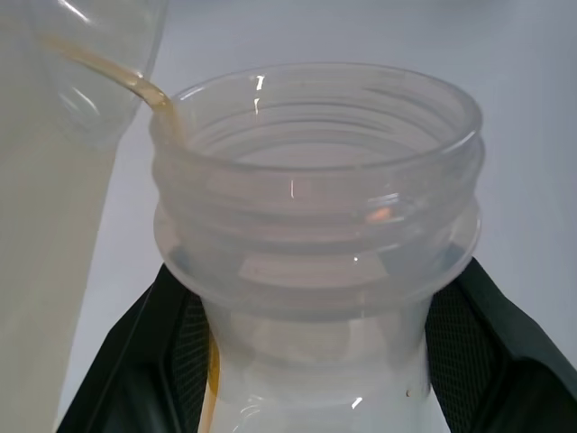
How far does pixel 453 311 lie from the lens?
7.0 cm

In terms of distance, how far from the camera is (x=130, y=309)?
67 mm

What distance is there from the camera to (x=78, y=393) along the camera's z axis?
6.1cm

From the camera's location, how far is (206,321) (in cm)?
7.4

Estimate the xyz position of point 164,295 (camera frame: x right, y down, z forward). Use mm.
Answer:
(-23, 15, 67)

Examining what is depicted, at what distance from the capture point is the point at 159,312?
0.064 metres

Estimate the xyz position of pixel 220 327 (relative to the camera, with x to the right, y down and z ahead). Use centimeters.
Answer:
(-1.4, 2.4, 7.6)

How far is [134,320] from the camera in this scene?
0.064m

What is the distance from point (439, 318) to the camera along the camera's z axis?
75mm

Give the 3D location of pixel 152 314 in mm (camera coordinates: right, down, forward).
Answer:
(-24, 18, 64)

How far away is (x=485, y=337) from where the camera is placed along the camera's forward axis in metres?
0.062

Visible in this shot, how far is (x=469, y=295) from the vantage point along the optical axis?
0.221 feet
